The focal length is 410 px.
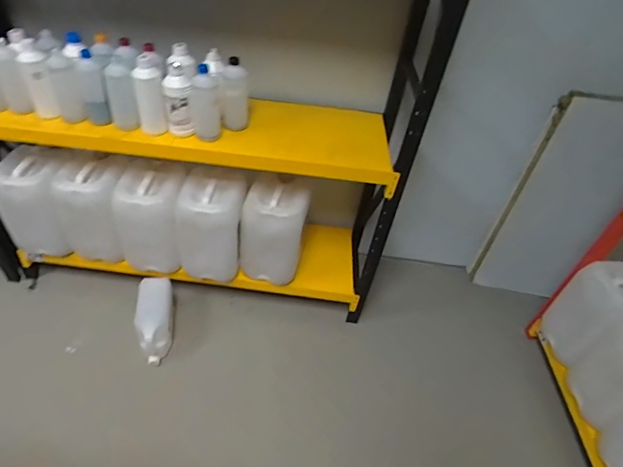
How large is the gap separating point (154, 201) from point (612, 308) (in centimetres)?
160.8

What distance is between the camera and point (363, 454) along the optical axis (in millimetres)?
1545

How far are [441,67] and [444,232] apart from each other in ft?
3.48

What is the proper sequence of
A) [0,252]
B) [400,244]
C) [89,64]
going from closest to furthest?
1. [89,64]
2. [0,252]
3. [400,244]

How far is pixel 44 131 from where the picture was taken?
1316 mm

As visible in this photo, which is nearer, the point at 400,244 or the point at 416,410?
the point at 416,410

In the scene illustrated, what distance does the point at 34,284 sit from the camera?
5.813ft

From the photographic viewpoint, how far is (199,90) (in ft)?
4.01

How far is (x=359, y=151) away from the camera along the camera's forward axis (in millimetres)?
1498

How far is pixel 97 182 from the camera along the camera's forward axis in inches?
56.97

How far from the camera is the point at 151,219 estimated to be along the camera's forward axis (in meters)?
1.44

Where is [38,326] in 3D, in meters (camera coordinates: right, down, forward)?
(-1.225, 0.415, 1.750)

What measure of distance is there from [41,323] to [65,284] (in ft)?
0.63

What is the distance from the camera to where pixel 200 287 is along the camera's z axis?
5.687ft

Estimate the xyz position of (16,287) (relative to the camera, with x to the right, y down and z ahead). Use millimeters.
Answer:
(-1339, 244, 1757)

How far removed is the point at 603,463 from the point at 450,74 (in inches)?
55.56

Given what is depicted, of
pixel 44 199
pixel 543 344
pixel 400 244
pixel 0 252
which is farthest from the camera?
pixel 400 244

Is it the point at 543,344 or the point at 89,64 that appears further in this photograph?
the point at 543,344

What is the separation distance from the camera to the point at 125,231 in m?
1.48

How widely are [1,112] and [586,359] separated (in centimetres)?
222.1

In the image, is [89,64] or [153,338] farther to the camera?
[153,338]

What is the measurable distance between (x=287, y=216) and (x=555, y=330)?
1.14m

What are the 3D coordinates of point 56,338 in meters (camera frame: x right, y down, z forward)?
(-1.146, 0.470, 1.759)
